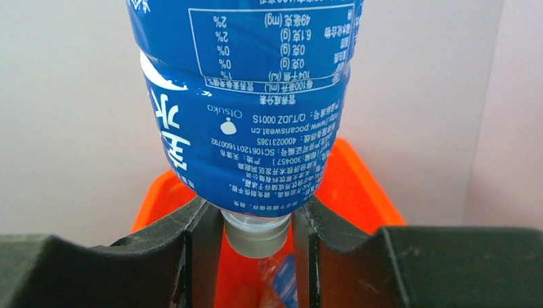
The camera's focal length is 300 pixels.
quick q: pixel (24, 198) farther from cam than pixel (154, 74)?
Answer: Yes
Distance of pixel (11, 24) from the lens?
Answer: 36.7 centimeters
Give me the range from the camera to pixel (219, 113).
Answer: 7.2 centimeters
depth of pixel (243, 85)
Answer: 6.7 centimeters
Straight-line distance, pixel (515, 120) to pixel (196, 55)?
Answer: 52.8 centimeters
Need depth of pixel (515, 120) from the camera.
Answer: 43.3 centimeters
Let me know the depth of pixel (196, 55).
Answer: 6.5 centimeters
